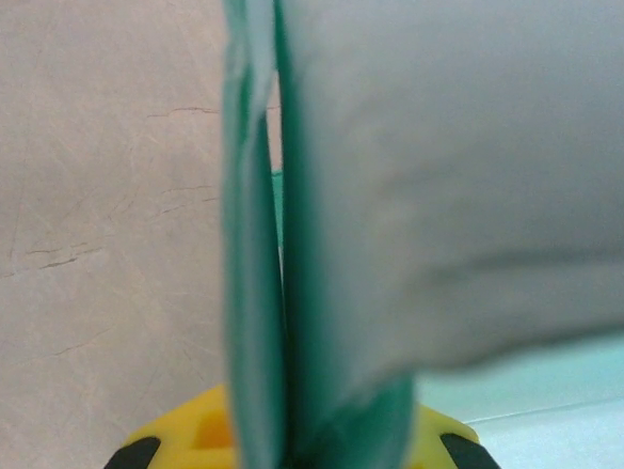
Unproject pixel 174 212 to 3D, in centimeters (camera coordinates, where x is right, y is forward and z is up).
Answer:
(-4.8, 14.3, 0.8)

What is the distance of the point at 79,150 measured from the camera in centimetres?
12.5

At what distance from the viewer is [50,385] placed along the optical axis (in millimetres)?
125

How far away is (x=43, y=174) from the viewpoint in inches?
4.72

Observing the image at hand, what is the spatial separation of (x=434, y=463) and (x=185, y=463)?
34 mm

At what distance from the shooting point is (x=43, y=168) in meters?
0.120

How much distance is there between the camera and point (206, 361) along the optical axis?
15.4 centimetres

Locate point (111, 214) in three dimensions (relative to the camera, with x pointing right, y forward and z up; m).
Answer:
(-0.064, 0.132, 0.006)

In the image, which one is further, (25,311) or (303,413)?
(25,311)

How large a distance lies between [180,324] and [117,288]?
26 mm

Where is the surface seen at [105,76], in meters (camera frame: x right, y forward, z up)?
(-0.065, 0.127, 0.049)

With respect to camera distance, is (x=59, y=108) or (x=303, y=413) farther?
(x=59, y=108)

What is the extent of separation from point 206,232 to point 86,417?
0.072m

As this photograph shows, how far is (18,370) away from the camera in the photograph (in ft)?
0.394

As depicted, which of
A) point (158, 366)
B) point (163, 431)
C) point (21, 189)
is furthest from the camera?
point (158, 366)

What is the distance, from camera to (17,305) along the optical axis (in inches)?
4.67

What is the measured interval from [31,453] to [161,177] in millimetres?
94

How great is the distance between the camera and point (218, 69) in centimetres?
14.8

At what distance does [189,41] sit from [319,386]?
12.2cm

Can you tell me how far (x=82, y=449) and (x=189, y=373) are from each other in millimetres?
40

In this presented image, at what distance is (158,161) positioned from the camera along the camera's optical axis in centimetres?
13.9

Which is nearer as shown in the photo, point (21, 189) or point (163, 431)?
point (163, 431)

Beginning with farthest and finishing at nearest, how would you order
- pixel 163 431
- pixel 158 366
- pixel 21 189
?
pixel 158 366, pixel 21 189, pixel 163 431
